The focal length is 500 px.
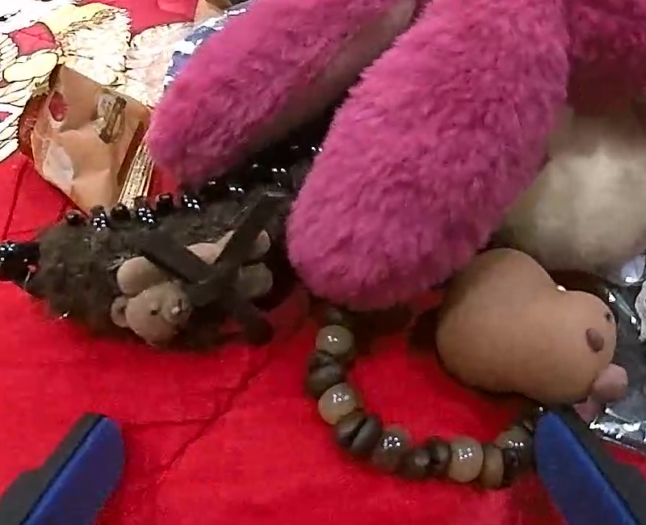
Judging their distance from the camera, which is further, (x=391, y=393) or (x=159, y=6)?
(x=159, y=6)

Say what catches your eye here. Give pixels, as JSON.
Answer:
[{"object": "bead bracelet", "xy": [392, 432]}]

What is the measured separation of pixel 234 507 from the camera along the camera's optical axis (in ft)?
0.327

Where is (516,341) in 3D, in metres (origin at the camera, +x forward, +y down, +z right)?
(0.098, 0.017, 0.041)

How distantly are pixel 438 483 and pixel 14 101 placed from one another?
233 millimetres

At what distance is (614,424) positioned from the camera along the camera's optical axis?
0.360 ft

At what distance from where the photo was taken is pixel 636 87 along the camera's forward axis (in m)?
0.094

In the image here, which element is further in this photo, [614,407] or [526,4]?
[614,407]

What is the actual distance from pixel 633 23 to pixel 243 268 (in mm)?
105

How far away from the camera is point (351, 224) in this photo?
9.3 centimetres

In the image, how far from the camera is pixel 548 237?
118mm

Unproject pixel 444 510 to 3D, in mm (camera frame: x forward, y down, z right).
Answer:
(100, 56, 27)

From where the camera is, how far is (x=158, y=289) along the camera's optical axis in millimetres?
110

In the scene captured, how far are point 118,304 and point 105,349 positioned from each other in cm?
1.9

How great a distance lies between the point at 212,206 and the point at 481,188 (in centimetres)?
6.7

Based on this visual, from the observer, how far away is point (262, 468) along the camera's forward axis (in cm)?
10.6

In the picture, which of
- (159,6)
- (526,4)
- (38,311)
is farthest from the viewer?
(159,6)

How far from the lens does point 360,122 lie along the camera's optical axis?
0.093m
